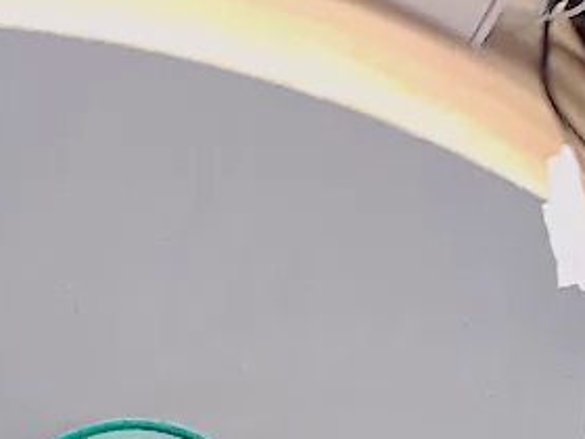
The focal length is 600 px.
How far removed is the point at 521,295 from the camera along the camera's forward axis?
0.737 ft

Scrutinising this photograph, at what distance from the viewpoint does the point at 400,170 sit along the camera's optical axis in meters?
0.234

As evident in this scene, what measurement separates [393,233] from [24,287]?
0.133m

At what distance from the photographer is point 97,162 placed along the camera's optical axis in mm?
204

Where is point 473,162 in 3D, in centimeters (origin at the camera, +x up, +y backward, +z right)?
(2.9, -25.0, 8.6)

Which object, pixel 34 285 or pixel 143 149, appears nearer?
pixel 34 285

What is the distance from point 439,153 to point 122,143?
133mm

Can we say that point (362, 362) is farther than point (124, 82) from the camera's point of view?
No

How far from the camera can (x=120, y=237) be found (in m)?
0.193

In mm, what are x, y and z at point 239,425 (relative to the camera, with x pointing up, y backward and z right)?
(-63, -175, -15)

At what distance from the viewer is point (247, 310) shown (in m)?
0.192

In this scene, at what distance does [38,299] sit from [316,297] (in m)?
0.092

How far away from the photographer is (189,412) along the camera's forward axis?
0.173m

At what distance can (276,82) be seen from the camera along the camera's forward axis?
23.9 cm

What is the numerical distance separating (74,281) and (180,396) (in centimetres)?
5.1

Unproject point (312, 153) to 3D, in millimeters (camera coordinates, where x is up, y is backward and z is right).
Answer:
(25, -226, 8)

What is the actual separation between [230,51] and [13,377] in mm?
157

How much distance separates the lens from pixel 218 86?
0.231 meters

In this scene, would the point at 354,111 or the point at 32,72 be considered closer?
the point at 32,72

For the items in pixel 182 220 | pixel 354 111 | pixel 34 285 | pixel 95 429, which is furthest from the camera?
pixel 354 111

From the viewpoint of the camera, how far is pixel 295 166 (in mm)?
222

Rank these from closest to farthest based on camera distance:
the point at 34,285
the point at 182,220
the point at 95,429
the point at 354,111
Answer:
the point at 95,429, the point at 34,285, the point at 182,220, the point at 354,111

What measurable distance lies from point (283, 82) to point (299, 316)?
100 millimetres
